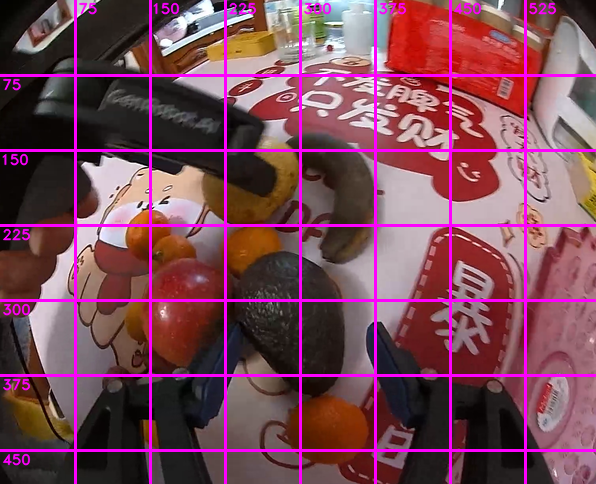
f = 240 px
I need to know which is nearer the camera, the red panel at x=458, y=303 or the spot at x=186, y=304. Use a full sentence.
Of the two, the red panel at x=458, y=303 and the spot at x=186, y=304, the one nearest the camera is the spot at x=186, y=304.
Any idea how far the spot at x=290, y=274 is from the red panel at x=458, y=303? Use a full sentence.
A straight line from the spot at x=290, y=274 to the red panel at x=458, y=303 would be 0.126 m long.
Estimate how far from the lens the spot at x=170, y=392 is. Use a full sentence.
The image puts the spot at x=170, y=392 at a depth of 0.058 m.
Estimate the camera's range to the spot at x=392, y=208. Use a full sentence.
The estimated depth of the spot at x=392, y=208 from the camera is 0.189 m.
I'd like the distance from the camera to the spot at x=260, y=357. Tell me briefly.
The camera depth at the spot at x=260, y=357 is 0.146 m.
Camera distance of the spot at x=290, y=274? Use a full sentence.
The spot at x=290, y=274 lies at roughly 0.116 m from the camera.
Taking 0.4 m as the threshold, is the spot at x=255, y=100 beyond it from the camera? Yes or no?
no
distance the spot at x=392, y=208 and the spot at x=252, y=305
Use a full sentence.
The distance of the spot at x=392, y=208 from the spot at x=252, y=305 is about 0.140 m.
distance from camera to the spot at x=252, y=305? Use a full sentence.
The distance from the camera to the spot at x=252, y=305 is 0.111 m.
